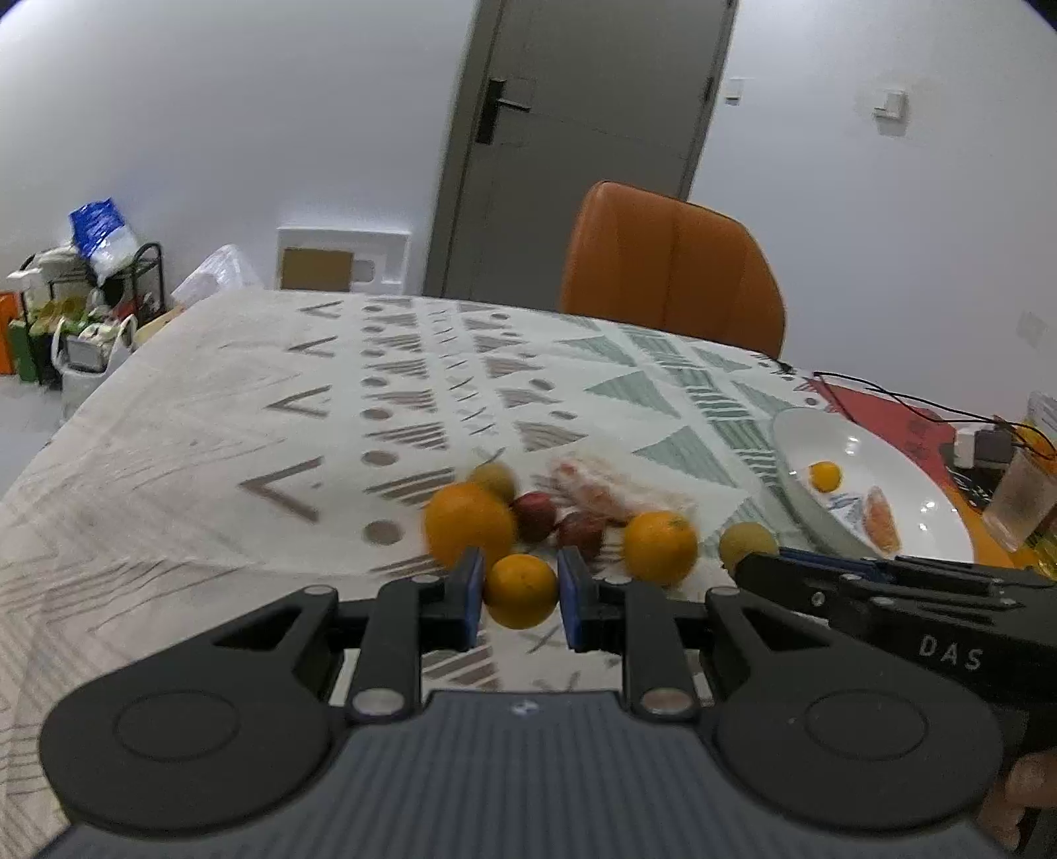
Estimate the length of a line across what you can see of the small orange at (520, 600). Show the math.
True span ≈ 2.1 cm
Endpoints: (520, 554), (520, 630)
Span in the image = 630 - 554 = 76 px
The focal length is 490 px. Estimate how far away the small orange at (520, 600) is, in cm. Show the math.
Depth = focal length × true span / span in the image = 490 × 2.1 / 76 = 13.5 cm
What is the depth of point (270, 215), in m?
1.355
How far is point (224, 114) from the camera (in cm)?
110.5
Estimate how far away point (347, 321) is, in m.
0.405
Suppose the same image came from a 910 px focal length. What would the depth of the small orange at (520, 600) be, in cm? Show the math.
Depth = focal length × true span / span in the image = 910 × 2.1 / 76 = 25.1 cm
